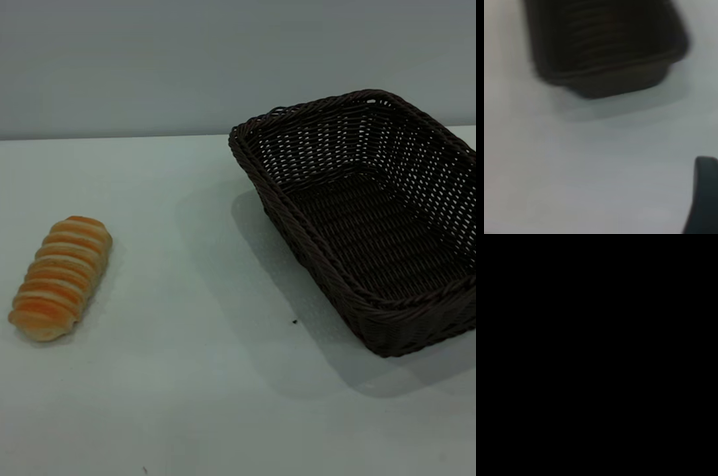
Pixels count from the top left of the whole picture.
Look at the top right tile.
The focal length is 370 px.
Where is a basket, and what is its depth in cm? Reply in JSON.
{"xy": [620, 79], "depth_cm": 45.5}
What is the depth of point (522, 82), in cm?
54.5
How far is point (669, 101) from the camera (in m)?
0.53
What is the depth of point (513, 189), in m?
0.46
